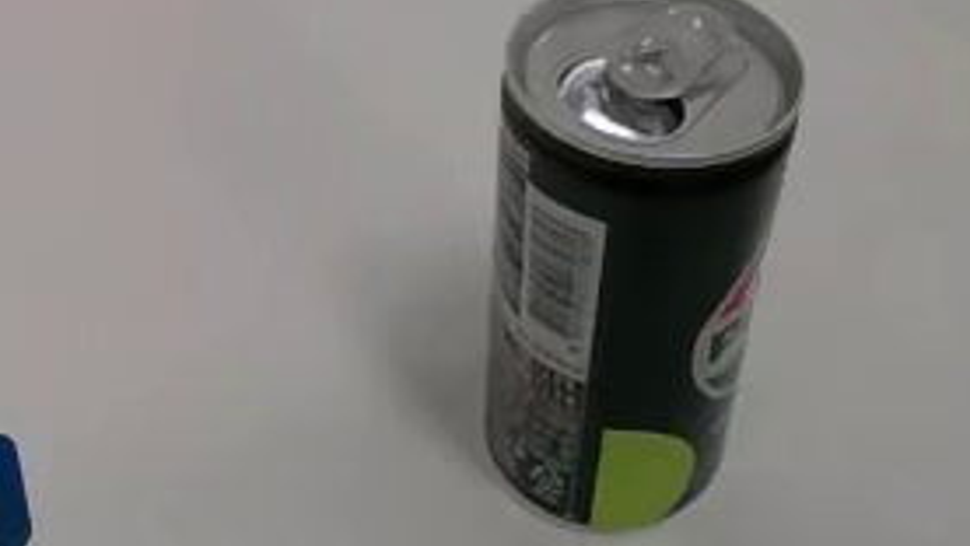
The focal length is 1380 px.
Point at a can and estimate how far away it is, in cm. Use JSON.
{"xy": [642, 253], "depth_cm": 23.4}
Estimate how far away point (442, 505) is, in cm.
28.7
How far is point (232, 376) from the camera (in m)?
0.310
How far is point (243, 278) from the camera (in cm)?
33.3
